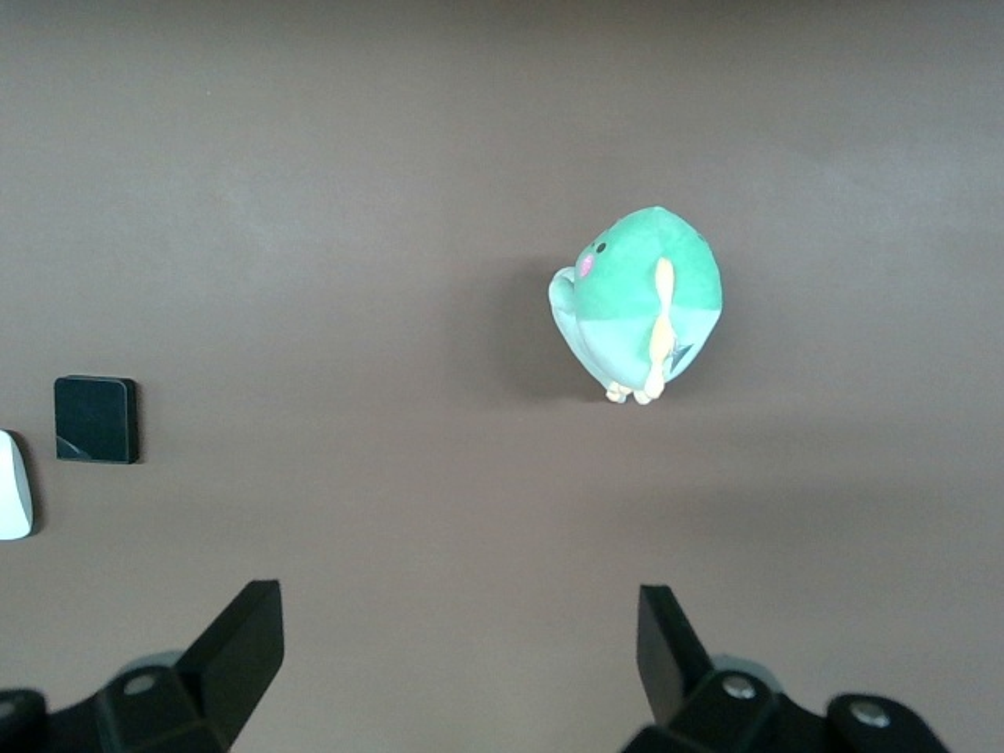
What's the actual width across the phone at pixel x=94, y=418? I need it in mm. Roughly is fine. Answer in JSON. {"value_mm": 81}
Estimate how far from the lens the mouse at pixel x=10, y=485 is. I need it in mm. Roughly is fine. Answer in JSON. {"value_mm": 595}
